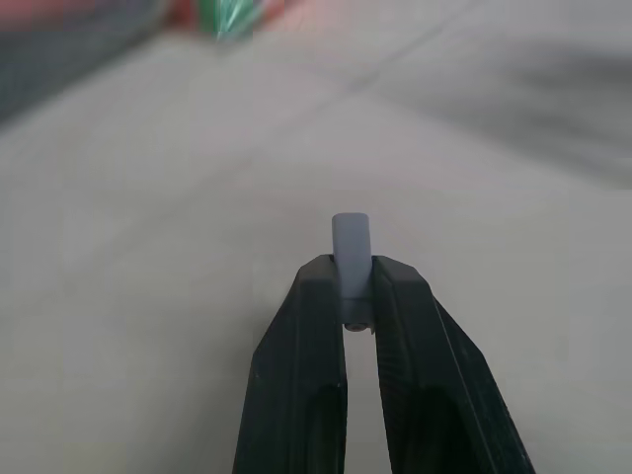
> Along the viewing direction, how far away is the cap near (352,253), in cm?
roughly 9.2 cm
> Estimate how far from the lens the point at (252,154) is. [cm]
roughly 20.7 cm
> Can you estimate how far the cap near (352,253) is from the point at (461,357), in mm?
roughly 36 mm
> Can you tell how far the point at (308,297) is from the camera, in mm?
roughly 74 mm
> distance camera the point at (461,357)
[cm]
roughly 6.4 cm
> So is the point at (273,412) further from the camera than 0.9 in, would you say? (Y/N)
Y
